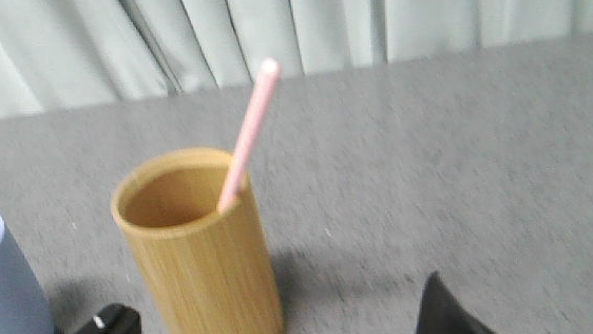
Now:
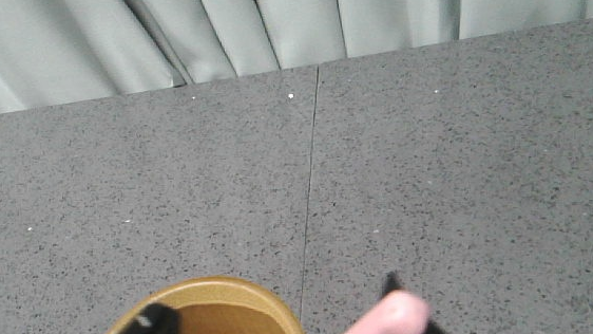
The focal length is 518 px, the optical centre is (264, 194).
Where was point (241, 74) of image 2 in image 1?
[221, 86]
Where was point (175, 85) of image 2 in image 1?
[168, 93]
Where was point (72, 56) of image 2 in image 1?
[86, 68]
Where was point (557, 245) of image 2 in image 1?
[436, 184]
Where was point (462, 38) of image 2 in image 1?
[390, 62]
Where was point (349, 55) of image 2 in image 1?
[306, 74]
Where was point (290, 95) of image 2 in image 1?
hidden
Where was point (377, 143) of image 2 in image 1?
[320, 128]
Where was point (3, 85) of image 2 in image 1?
[26, 91]
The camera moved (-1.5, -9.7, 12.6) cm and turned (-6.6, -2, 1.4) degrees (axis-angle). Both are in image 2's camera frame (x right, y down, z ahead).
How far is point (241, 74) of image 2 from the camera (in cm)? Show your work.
Same point in image 1: (221, 86)
Lens distortion: small
With the camera's turn undone = (221, 86) rotated by (6.6, 2, -1.4) degrees = (235, 23)
Parallax in y = 23 - 74 = -51 px
Pixels from centre = 23 - 194 = -171 px
Depth = (focal length * move down - pixels from centre * move ahead) / parallax = (518 * (-9.7) - (-171) * 12.6) / (-51) = (-5024.6 - (-2154.6)) / (-51) = -2870 / (-51) = 56.3 cm
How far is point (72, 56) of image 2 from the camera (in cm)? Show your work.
Same point in image 1: (86, 68)
Lens distortion: small
With the camera's turn undone = (86, 68) rotated by (6.6, 2, -1.4) degrees = (96, 9)
Parallax in y = 9 - 56 = -47 px
Pixels from centre = 9 - 194 = -185 px
Depth = (focal length * move down - pixels from centre * move ahead) / parallax = (518 * (-9.7) - (-185) * 12.6) / (-47) = (-5024.6 - (-2331)) / (-47) = -2693.6 / (-47) = 57.3 cm
